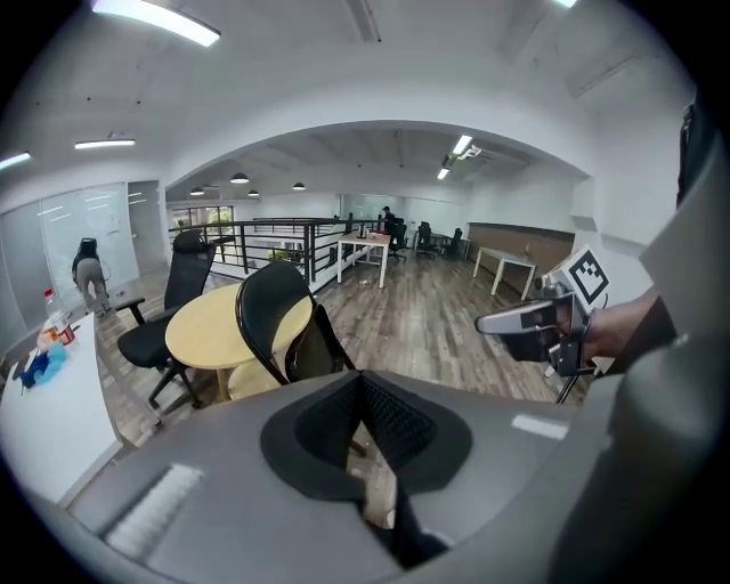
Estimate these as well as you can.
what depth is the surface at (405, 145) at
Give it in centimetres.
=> approx. 412 centimeters
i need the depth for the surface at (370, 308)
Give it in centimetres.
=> approx. 213 centimeters
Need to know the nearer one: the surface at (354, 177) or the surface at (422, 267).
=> the surface at (422, 267)
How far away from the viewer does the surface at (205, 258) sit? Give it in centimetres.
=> approx. 96 centimeters
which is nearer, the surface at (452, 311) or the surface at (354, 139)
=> the surface at (452, 311)
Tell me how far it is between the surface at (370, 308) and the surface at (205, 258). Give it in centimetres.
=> approx. 175 centimeters
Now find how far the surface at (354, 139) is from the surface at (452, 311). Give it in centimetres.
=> approx. 528 centimeters
